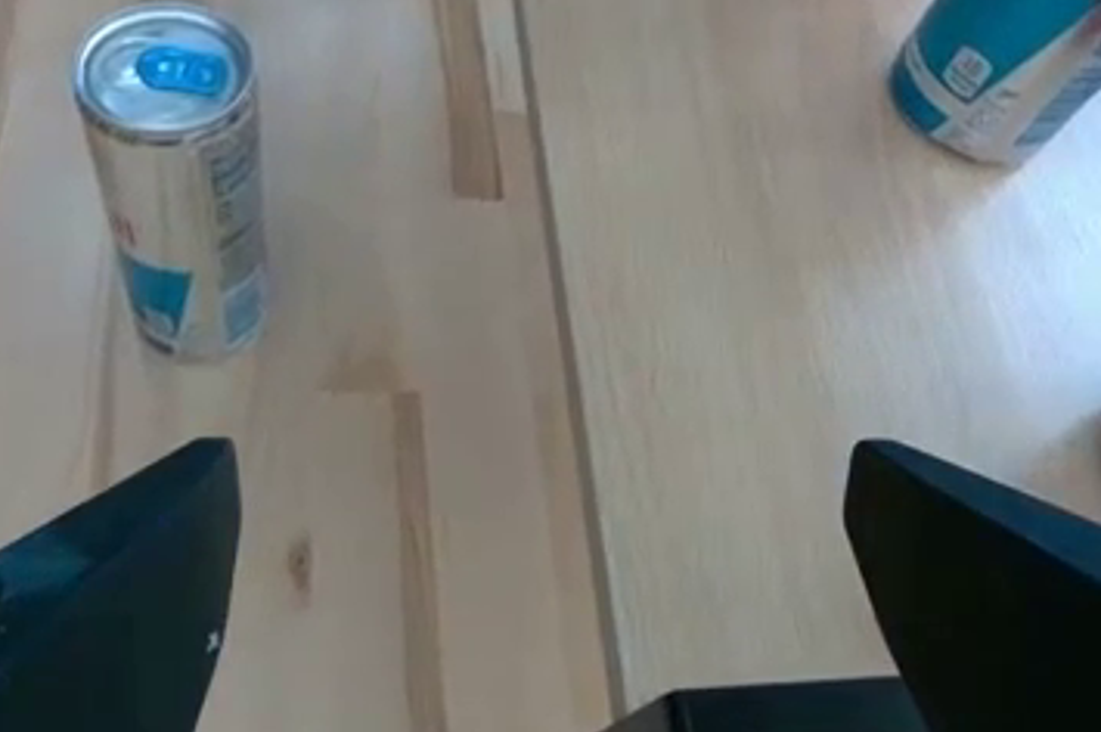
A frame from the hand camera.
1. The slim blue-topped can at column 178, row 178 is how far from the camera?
About 29.9 cm
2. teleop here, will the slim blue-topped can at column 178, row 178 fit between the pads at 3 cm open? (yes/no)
No
